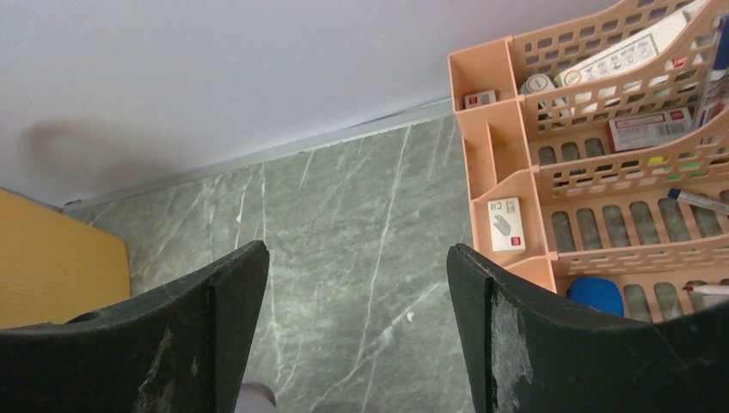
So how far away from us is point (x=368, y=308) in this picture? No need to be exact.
0.43 metres from the camera.
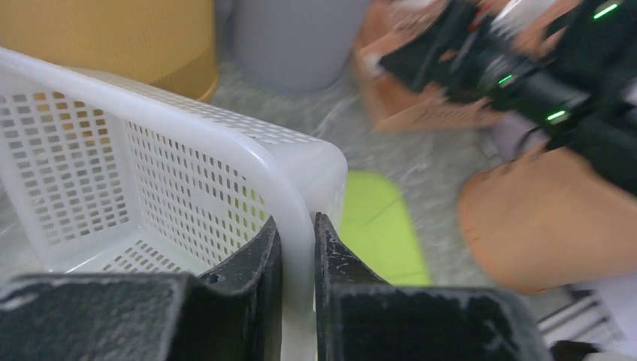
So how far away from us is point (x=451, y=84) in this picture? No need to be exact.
0.35 metres from the camera.
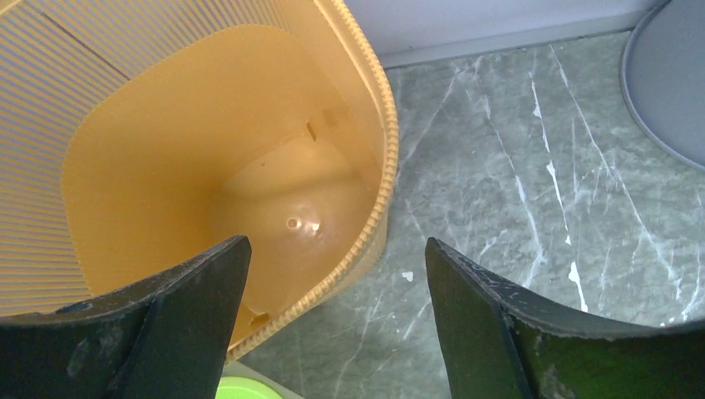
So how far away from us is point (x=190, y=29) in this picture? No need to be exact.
0.27 metres from the camera.
